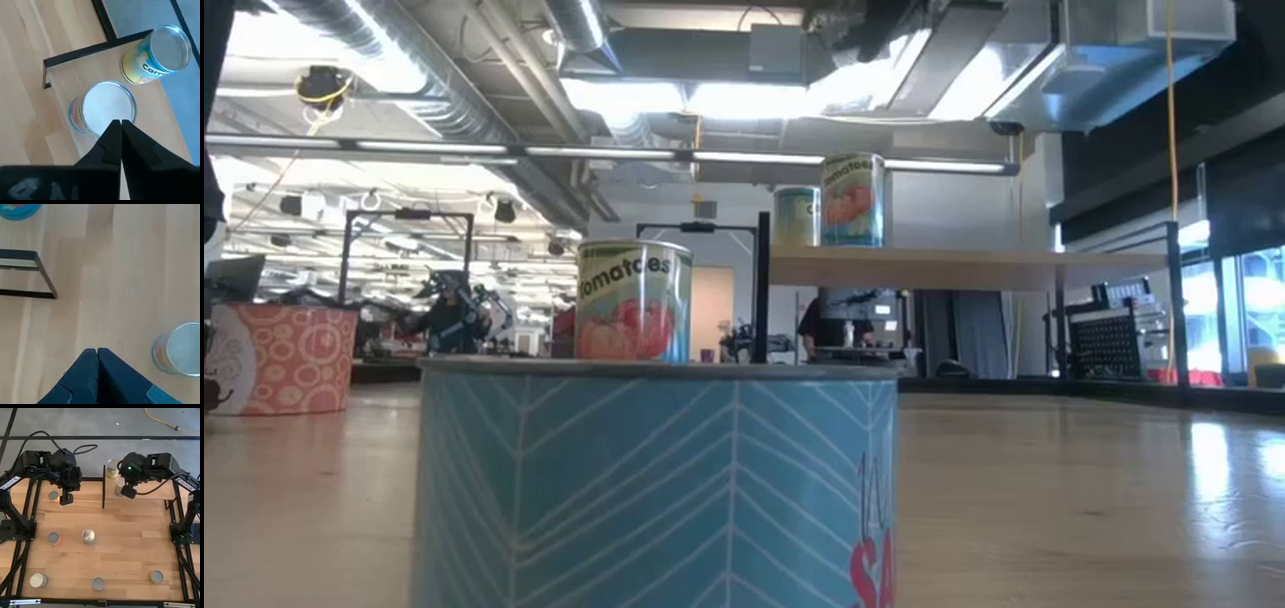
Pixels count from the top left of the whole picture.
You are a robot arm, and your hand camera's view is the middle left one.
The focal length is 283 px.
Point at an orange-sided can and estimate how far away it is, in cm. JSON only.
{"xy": [188, 347], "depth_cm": 36.0}
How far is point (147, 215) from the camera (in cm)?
50.4
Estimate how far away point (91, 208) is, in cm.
51.6
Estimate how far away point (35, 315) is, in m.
0.485
